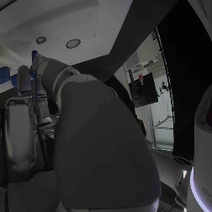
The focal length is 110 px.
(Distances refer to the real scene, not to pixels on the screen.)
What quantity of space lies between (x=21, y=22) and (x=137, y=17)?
16.3cm

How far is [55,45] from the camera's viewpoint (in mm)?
142

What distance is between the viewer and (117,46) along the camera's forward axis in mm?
250

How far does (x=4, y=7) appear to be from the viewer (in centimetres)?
4.1

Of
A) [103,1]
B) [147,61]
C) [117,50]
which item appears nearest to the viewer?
[103,1]

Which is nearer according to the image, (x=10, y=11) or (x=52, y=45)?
(x=10, y=11)

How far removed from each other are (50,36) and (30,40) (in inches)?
0.98

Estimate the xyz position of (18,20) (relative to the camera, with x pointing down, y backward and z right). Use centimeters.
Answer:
(-6.8, -7.2, -7.8)

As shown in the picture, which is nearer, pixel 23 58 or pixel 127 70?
pixel 23 58

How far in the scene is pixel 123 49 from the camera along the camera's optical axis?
10.87 inches

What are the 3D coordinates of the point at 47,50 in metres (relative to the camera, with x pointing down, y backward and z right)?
(-0.067, -0.144, -0.083)

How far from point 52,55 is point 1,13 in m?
0.11

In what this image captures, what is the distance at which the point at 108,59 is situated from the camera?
314 mm

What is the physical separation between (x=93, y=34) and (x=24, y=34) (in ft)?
0.33

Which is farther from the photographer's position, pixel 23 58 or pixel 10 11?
pixel 23 58

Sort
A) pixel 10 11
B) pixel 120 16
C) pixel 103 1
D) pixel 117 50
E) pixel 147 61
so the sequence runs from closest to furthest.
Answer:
1. pixel 10 11
2. pixel 103 1
3. pixel 120 16
4. pixel 117 50
5. pixel 147 61

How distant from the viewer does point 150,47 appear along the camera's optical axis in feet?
5.28

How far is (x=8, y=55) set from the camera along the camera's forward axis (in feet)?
0.34

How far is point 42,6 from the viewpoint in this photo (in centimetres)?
7.4

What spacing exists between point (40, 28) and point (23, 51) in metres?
0.04

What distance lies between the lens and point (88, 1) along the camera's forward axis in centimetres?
9.5

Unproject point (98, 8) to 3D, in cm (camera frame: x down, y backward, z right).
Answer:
(-8.7, -11.1, -0.2)
